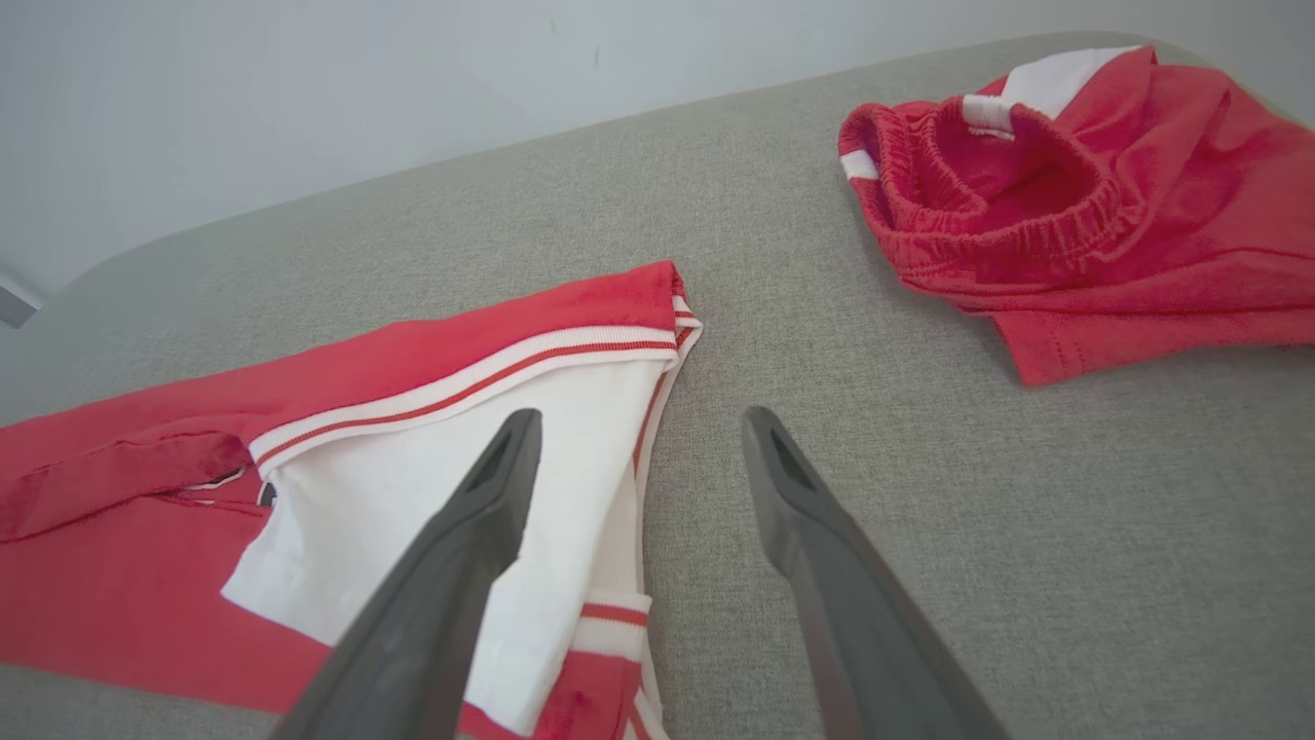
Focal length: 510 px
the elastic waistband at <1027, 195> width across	4 inches
